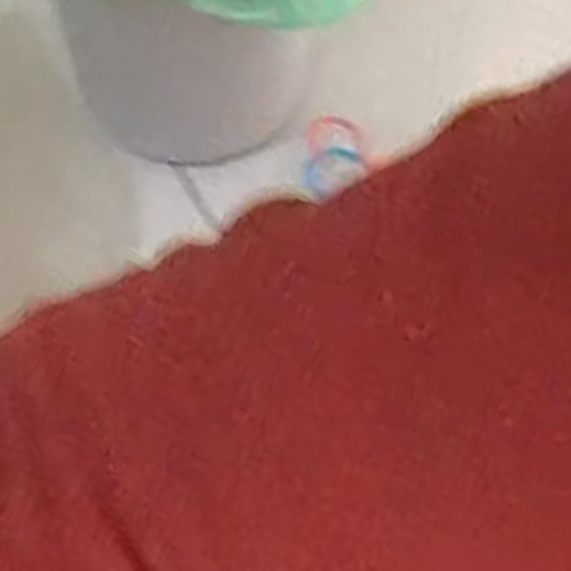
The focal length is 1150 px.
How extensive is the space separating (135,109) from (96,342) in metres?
0.74

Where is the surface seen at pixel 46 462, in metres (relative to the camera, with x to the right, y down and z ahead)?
(-0.041, 0.030, 0.196)

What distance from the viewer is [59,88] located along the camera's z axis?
3.035 ft

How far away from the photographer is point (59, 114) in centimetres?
92.9

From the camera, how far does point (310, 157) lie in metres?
0.94

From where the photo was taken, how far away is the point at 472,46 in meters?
1.20

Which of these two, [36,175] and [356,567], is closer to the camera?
[356,567]

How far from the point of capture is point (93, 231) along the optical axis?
2.994ft

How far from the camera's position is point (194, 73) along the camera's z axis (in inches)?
35.76

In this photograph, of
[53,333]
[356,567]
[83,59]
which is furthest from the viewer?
[83,59]

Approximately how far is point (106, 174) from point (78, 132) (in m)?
0.04

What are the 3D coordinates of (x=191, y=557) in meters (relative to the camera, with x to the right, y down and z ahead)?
(-0.016, 0.045, 0.192)

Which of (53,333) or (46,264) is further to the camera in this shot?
(46,264)

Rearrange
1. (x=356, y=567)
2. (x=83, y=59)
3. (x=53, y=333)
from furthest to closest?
(x=83, y=59) > (x=53, y=333) > (x=356, y=567)

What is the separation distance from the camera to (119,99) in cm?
91.8

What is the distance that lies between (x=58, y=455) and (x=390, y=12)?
1032mm

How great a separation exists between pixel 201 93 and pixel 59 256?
0.17 meters

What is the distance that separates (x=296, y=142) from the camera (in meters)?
0.94

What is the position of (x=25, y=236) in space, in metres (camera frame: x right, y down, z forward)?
(-0.210, -0.040, 0.916)

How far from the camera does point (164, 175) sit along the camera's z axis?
3.069ft

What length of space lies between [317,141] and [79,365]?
753mm

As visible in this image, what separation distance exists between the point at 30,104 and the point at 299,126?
0.22 m

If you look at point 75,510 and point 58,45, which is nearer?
point 75,510
